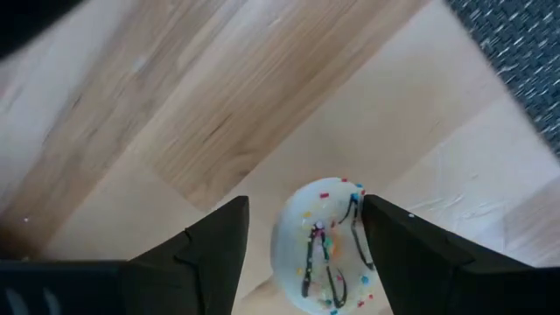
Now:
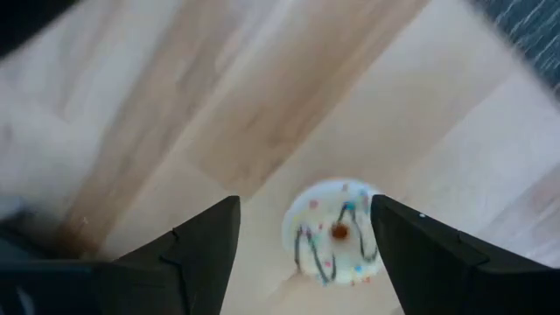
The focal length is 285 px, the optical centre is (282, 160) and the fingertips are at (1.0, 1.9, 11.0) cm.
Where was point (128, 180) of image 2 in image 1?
[77, 179]
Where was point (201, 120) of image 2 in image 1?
[161, 119]
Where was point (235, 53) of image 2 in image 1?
[202, 49]
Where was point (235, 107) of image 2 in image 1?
[201, 106]
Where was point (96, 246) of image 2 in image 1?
[37, 248]
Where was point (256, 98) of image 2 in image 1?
[226, 97]
